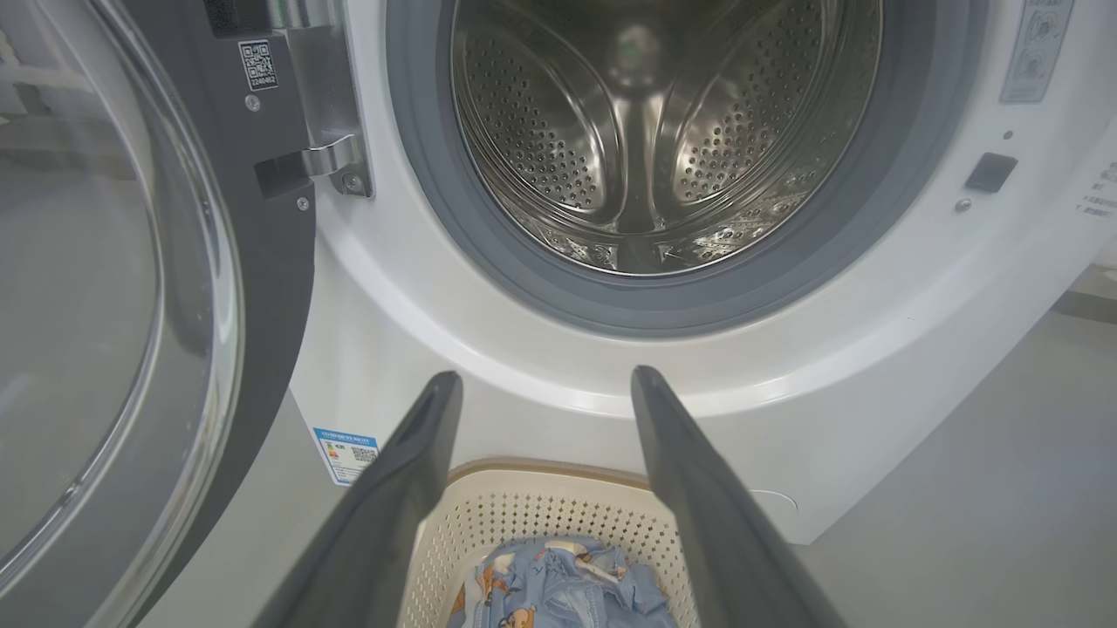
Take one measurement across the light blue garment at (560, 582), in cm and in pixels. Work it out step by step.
Actual size ≈ 18.7 cm
Opposite edges: (465, 582), (654, 582)
Apparent size = 654 - 465 = 189 px
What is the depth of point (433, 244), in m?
0.302
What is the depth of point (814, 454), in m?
0.385
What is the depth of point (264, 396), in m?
0.243
